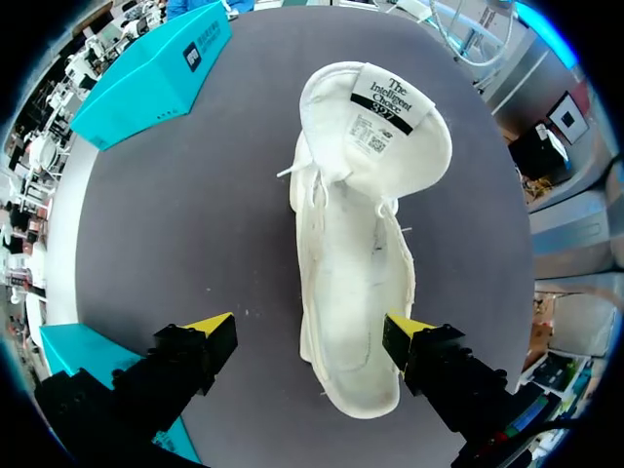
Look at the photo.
**Question:** Which sits closer to the camera, the spot at pixel (483,214) or the spot at pixel (269,404), in this frame? Reply in plain English.
**Answer:** That would be the spot at pixel (269,404).

**Question:** How far into the scene is the spot at pixel (289,266), counting from the camera? [mm] Reply in plain English.
**Answer:** The spot at pixel (289,266) sits about 223 millimetres away.

**Question:** Which is closest to the camera between the spot at pixel (169,265) and the spot at pixel (269,397)? Reply in plain English.
**Answer:** I'd say the spot at pixel (269,397).

**Question:** what depth is the spot at pixel (268,171) at
[mm] Reply in plain English.
**Answer:** It's 244 millimetres away.

**Question:** How much distance separates the camera from the spot at pixel (162,279)? [mm] Reply in plain English.
**Answer:** It's about 221 millimetres away.

**Question:** Distance, the spot at pixel (289,266) to the spot at pixel (483,214)? [mm] Reply in plain English.
**Answer:** I'd say 294 millimetres.

